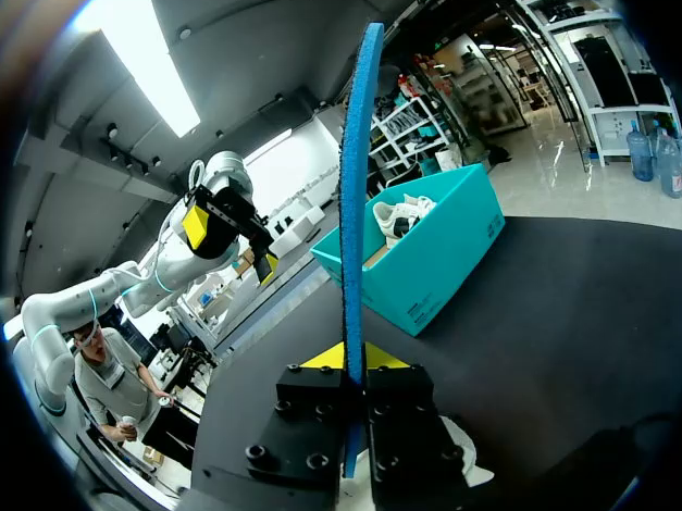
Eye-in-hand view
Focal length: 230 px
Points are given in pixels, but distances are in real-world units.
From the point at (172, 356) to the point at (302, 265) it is four hundred forty-nine centimetres.
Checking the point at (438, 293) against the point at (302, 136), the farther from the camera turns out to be the point at (302, 136).
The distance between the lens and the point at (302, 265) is one hundred twenty-one centimetres.
